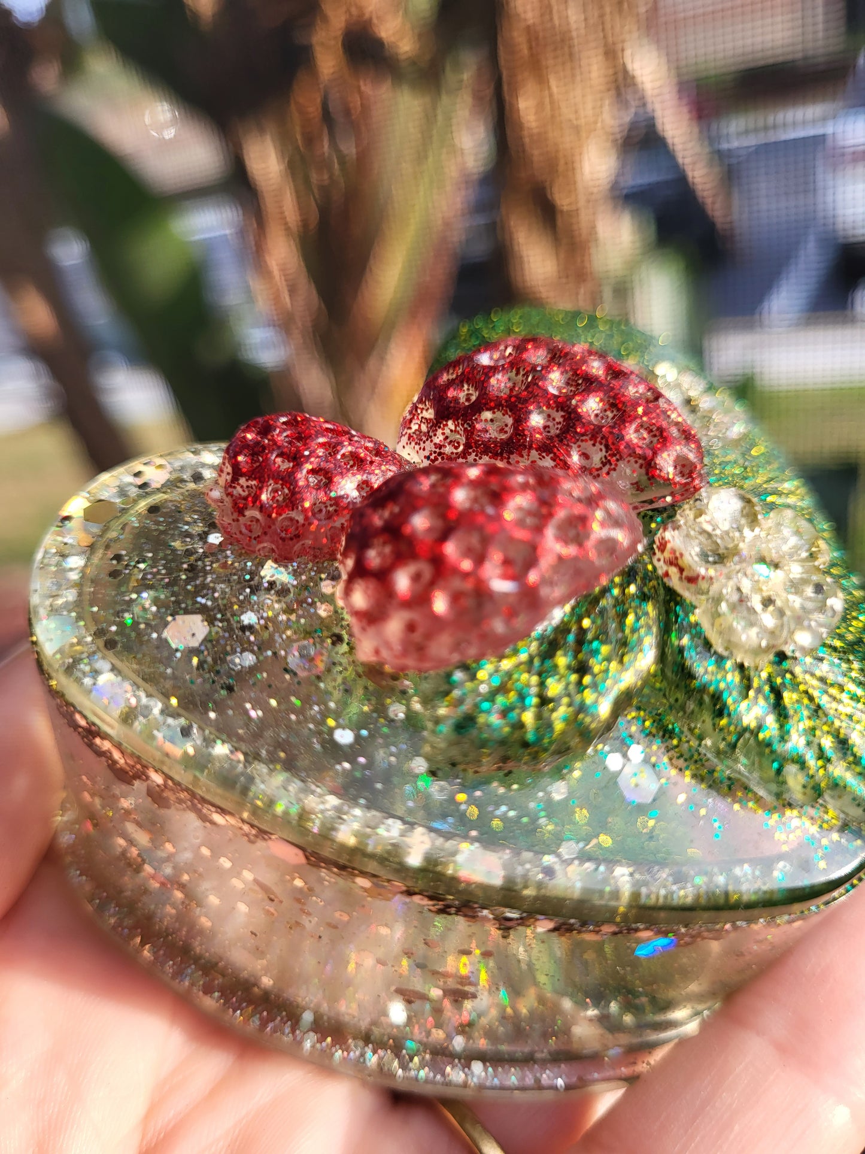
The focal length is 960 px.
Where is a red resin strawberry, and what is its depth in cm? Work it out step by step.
Position in the image: (474, 557)
Opposite edges: (343, 601), (631, 509)
Apparent size = √((631 - 343)² + (601 - 509)²) = 302 px
True size ≈ 1.9 cm
Depth = focal length · true size / apparent size = 960 · 1.9 / 302 = 6.0 cm
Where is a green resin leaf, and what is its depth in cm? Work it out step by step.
Position in the image: (549, 681)
Opposite edges: (429, 759), (658, 612)
Apparent size = √((658 - 429)² + (759 - 612)²) = 272 px
True size ≈ 2.1 cm
Depth = focal length · true size / apparent size = 960 · 2.1 / 272 = 7.4 cm
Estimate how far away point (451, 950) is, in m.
0.08
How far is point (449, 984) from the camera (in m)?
0.08
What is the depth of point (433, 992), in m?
0.08
